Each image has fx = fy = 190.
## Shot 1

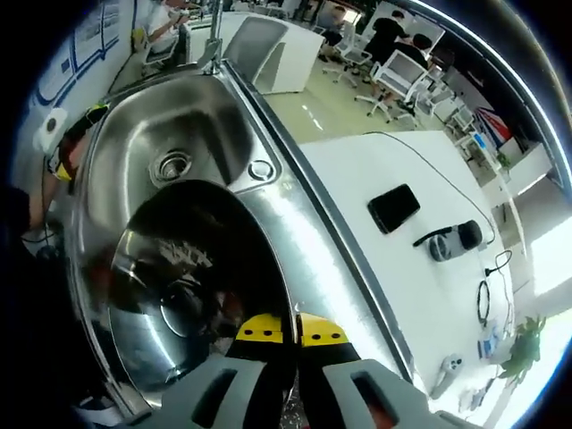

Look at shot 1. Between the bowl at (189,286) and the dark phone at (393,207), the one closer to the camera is the bowl.
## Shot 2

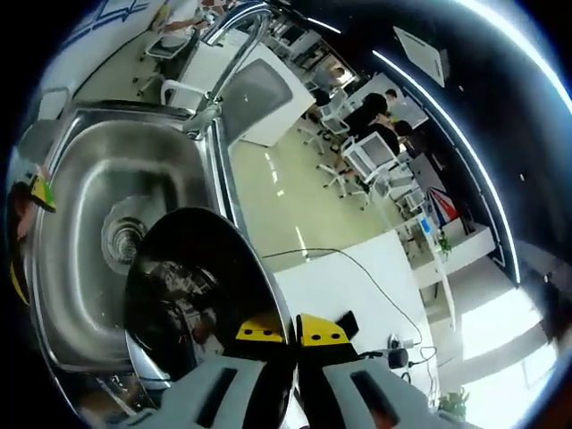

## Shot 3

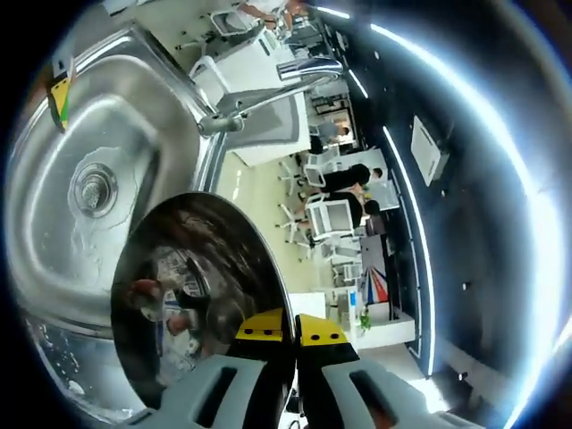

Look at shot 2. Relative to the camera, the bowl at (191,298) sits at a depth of 145 millimetres.
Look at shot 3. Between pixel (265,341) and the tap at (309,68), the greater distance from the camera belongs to the tap at (309,68).
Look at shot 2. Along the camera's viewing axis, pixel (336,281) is 505 millimetres out.
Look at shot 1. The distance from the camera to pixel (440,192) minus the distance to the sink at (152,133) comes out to 92 millimetres.
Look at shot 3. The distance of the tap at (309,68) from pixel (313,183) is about 2745 millimetres.
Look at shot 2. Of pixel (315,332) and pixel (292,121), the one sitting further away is pixel (292,121).
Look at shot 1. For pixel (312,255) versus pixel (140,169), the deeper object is pixel (140,169).
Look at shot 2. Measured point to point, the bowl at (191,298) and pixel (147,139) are 393 millimetres apart.
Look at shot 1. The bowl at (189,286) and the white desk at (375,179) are 404 millimetres apart.
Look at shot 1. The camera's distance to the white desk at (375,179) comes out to 396 millimetres.
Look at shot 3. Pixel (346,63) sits 4165 millimetres from the camera.
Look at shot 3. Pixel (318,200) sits 2461 millimetres from the camera.
